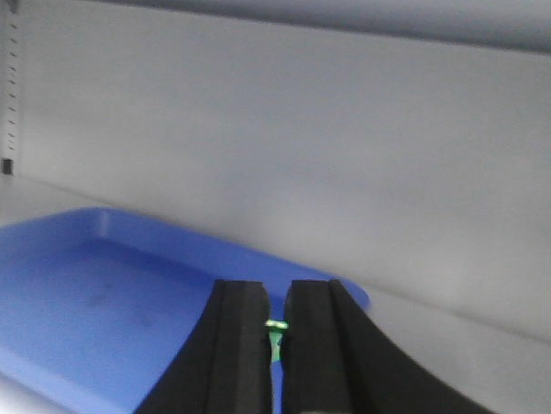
Question: The spot at pixel (371, 258) and the green spoon seen at (275, 329): which of them is farther from the lens?
Answer: It's the spot at pixel (371, 258).

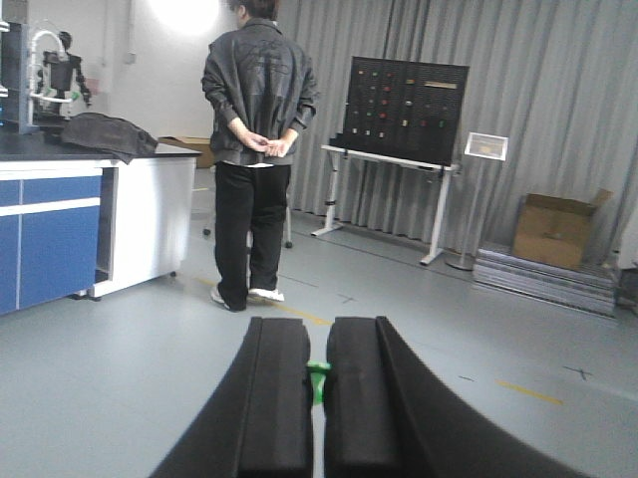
Question: The spot at pixel (547, 458) and the spot at pixel (172, 395): which of them is farther from the lens?
Answer: It's the spot at pixel (172, 395).

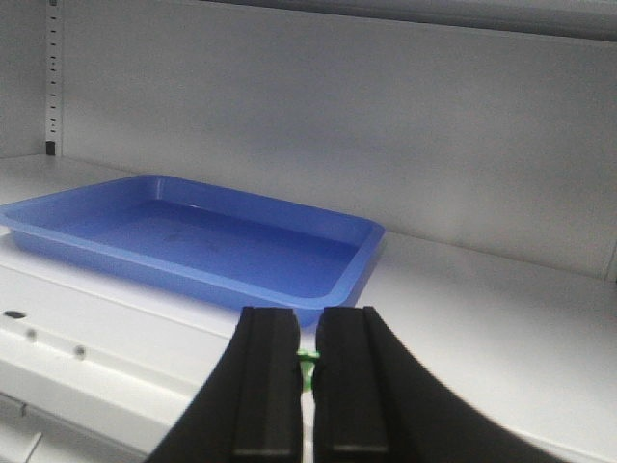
Question: The spot at pixel (112, 31) and the spot at pixel (324, 230): which of them is farther from the lens?
Answer: It's the spot at pixel (112, 31).

